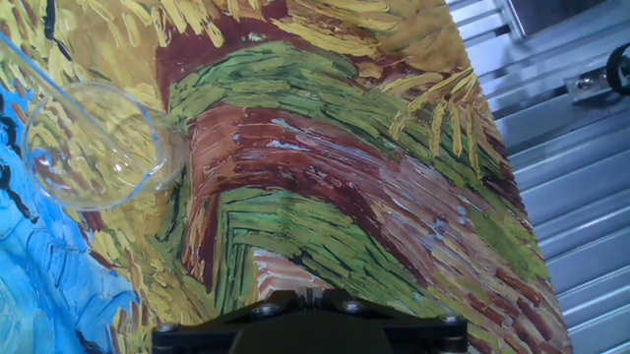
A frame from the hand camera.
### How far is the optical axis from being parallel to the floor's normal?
5°

